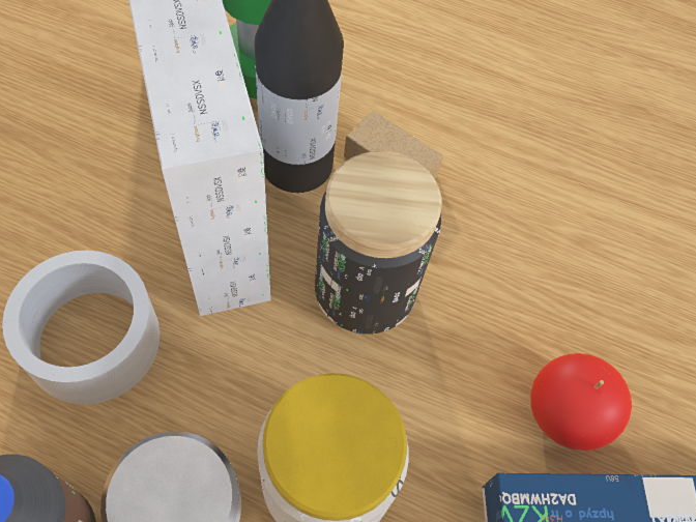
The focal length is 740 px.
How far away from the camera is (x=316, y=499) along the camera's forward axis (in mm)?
392

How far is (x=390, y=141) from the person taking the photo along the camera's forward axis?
598 mm

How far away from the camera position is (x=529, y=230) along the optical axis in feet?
1.976

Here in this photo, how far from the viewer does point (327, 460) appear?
15.85 inches

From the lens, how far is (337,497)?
1.292ft

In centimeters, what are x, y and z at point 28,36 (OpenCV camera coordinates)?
(-29.0, -20.4, 66.3)

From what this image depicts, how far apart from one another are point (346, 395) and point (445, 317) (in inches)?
6.39

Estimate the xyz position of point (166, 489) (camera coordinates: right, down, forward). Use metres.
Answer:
(-0.112, 0.141, 0.454)

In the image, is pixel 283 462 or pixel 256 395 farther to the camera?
pixel 256 395

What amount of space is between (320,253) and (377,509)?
0.546 ft

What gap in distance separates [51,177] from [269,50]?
234 millimetres

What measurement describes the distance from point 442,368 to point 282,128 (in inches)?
8.19

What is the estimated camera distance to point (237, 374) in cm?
52.8

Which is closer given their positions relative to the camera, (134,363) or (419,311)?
(134,363)

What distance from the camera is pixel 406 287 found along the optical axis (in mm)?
488

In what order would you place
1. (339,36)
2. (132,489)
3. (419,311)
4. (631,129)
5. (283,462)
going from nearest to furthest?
1. (283,462)
2. (132,489)
3. (339,36)
4. (419,311)
5. (631,129)

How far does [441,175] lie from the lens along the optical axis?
0.622m

